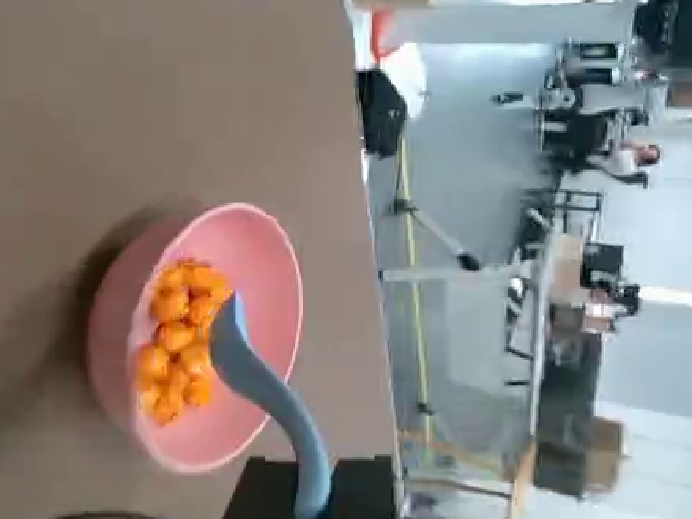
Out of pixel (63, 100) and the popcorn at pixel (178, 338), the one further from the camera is the popcorn at pixel (178, 338).
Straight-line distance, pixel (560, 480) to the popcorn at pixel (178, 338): 3.1 m.
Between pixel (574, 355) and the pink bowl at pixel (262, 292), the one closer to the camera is the pink bowl at pixel (262, 292).
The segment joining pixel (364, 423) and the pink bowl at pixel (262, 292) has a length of 0.3 m.
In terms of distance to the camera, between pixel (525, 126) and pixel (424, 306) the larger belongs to pixel (525, 126).
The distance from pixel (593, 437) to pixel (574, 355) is 0.6 m.
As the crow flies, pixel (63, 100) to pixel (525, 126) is 5.7 m.
